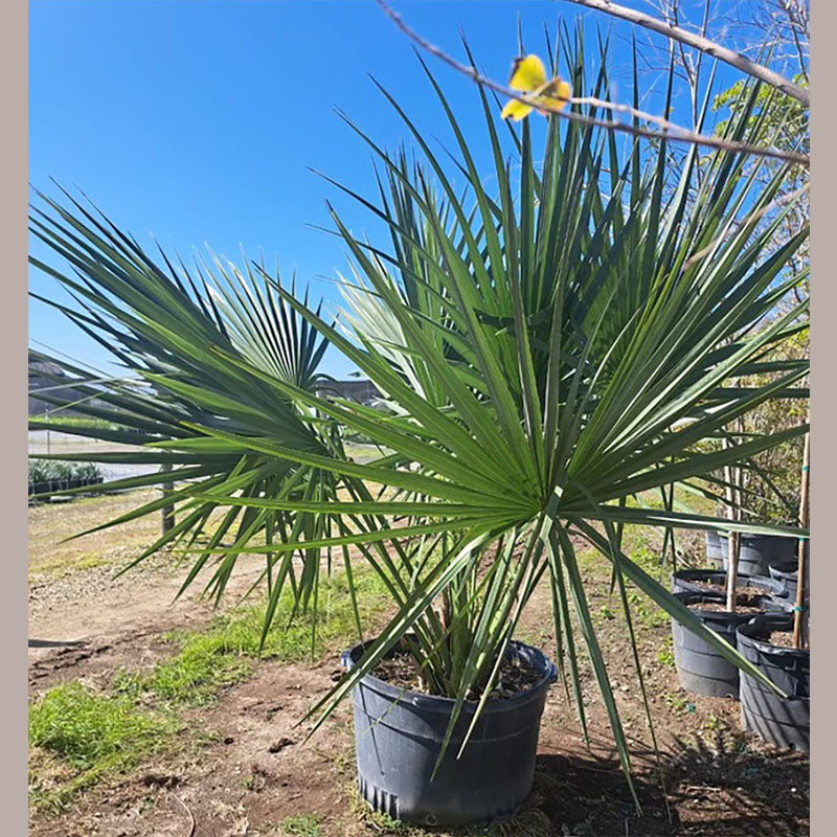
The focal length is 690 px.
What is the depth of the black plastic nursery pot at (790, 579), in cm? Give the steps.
Edges: (809, 550), (792, 602)
Actual size ≈ 26.5 cm
Size in pixels = √((809 - 792)² + (602 - 550)²) = 55 px
Depth = focal length × actual size / size in pixels = 690 × 26.5 / 55 = 332.5 cm
